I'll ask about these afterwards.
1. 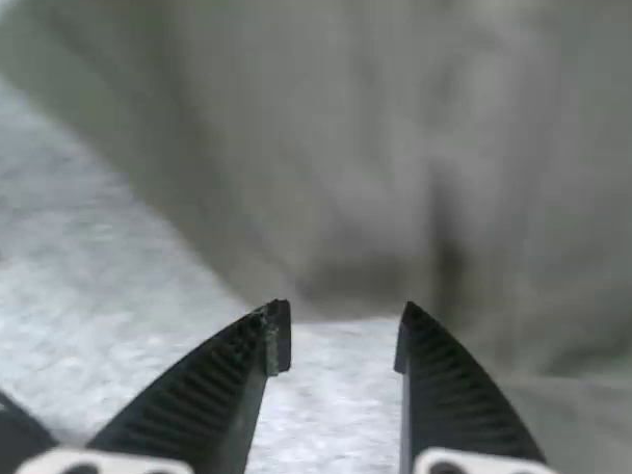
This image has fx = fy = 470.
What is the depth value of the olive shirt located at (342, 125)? 12.0 centimeters.
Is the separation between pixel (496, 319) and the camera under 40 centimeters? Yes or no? Yes.
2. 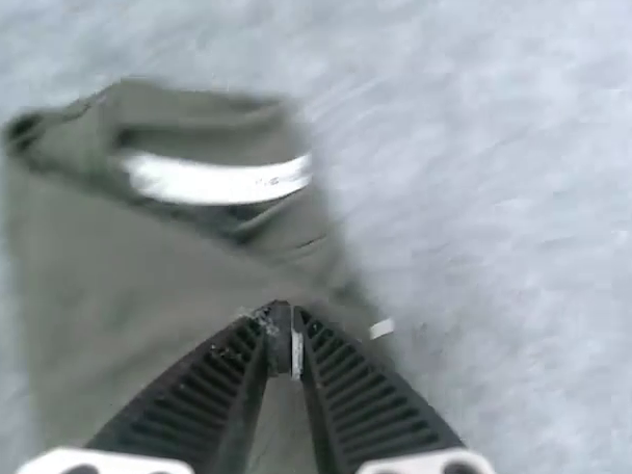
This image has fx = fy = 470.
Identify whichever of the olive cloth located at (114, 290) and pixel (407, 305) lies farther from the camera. Pixel (407, 305).
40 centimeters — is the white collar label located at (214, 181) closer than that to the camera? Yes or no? Yes.
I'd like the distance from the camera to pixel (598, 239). 21.0 centimeters.
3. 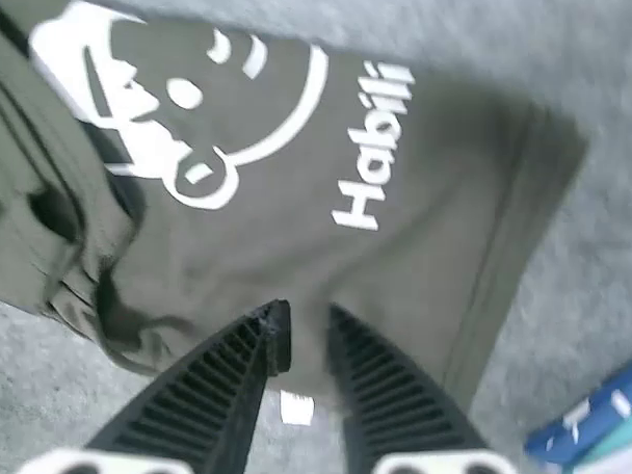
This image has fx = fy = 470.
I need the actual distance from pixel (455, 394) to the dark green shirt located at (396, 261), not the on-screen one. 7.8 centimeters.
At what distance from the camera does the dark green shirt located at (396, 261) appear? 21.2 centimeters.
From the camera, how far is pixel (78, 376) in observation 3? 23.4 centimeters.
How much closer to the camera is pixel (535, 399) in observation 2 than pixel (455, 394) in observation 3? 3.3 centimeters.
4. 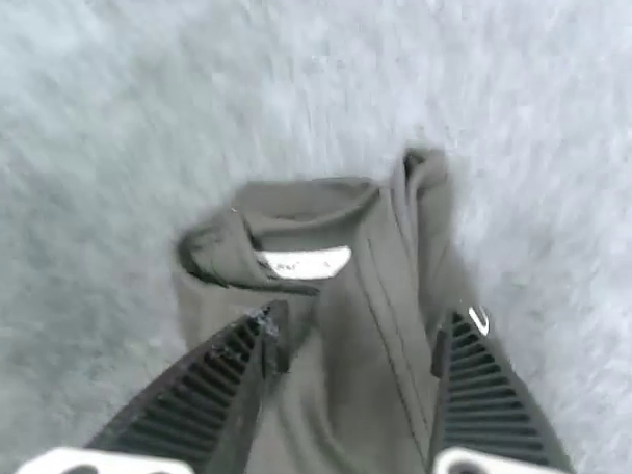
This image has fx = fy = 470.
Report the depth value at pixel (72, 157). 18.8 centimeters.
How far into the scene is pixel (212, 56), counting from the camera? 19.3 centimeters.
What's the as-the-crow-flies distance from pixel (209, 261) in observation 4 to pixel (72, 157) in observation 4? 6.8 centimeters.
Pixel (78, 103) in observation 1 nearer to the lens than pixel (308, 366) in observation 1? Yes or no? Yes.
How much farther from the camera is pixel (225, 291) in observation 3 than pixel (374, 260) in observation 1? 7.4 centimeters.
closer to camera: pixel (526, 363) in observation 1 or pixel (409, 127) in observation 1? Pixel (409, 127) in observation 1.
